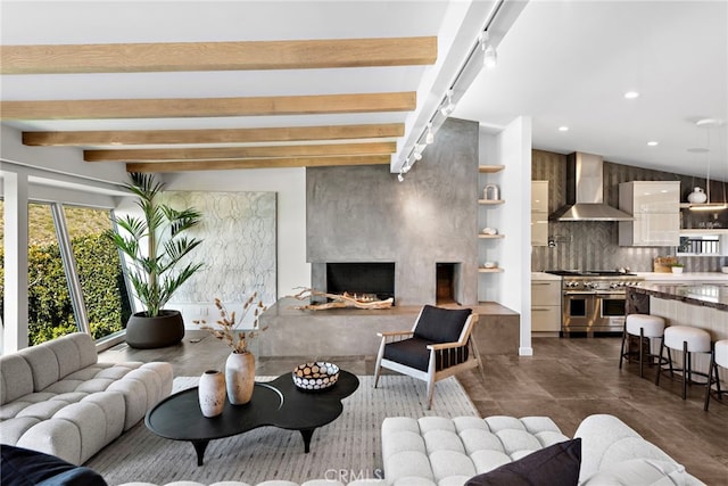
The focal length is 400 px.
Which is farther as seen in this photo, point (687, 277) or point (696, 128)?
point (687, 277)

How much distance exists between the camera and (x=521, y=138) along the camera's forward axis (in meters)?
5.01

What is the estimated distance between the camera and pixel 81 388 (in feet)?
9.39

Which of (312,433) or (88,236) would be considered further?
(88,236)

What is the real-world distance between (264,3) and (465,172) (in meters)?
4.01

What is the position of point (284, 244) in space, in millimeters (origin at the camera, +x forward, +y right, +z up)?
(6445, -1266, -18)

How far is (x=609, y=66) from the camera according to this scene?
341 cm

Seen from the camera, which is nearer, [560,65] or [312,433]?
[312,433]

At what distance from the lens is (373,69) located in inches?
113

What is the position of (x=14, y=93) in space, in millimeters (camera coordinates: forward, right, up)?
(3033, -2636, 1123)

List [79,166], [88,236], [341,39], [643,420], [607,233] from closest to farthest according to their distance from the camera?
[341,39], [643,420], [79,166], [88,236], [607,233]

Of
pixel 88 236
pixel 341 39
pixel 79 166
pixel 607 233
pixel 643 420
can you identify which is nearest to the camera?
pixel 341 39

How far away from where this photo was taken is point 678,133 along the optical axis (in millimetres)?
4898

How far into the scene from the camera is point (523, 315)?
197 inches

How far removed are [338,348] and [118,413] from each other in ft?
8.46

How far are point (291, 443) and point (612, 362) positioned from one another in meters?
3.95

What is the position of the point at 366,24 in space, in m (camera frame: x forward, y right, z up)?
(2.23, 0.02, 1.21)

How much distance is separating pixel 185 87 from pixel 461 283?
4097mm

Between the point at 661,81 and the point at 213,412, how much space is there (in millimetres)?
4471

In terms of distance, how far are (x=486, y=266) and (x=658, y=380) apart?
229 centimetres

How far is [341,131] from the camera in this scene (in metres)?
4.14

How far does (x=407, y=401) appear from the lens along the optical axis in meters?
3.58

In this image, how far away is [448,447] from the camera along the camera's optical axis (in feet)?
6.35
